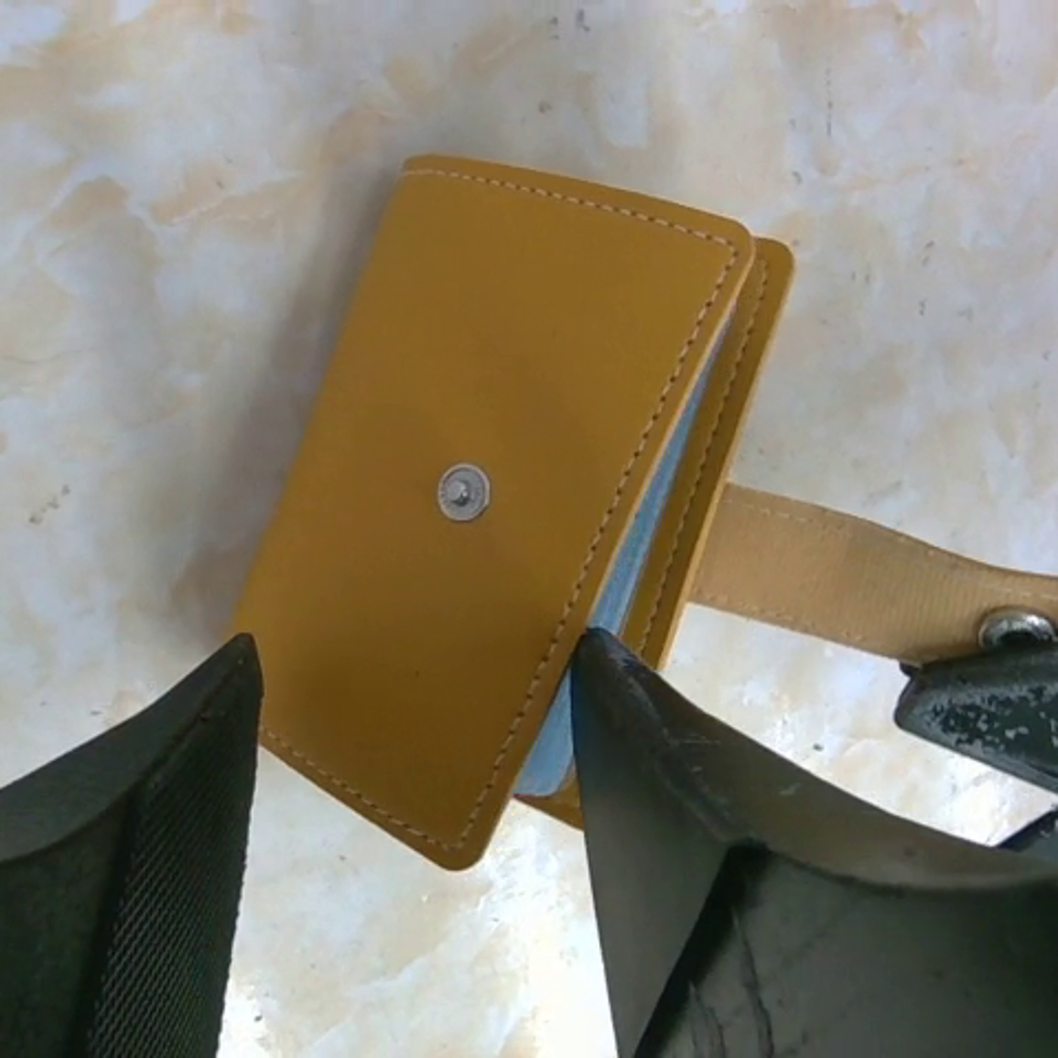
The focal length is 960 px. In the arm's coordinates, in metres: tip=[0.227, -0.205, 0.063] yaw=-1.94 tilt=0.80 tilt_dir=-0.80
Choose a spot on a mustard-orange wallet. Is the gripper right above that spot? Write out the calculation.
Mustard-orange wallet: pixel (512, 512)
Spot straight below the gripper: (421, 652)
Gap right in the picture ≈ 0.013 m
Gap up in the picture ≈ 0.022 m
Picture right, in the arm's axes = (cos(yaw), sin(yaw)) = (cos(-1.94), sin(-1.94)) = (-0.361, -0.933)
Picture up, in the arm's axes = (-sin(yaw), cos(yaw)) = (0.933, -0.361)
Move = gap right × picture right + gap up × picture up = 0.013 × (-0.361, -0.933) + 0.022 × (0.933, -0.361) = (0.016, -0.020) m
Target = tip + move = (0.227, -0.205) + (0.016, -0.020) = (0.243, -0.225) m
Length of the move = √(0.016² + (-0.020)²) = 0.026 m
Lined up (within 0.02 m)? 0.026 ≥ 0.02, so no
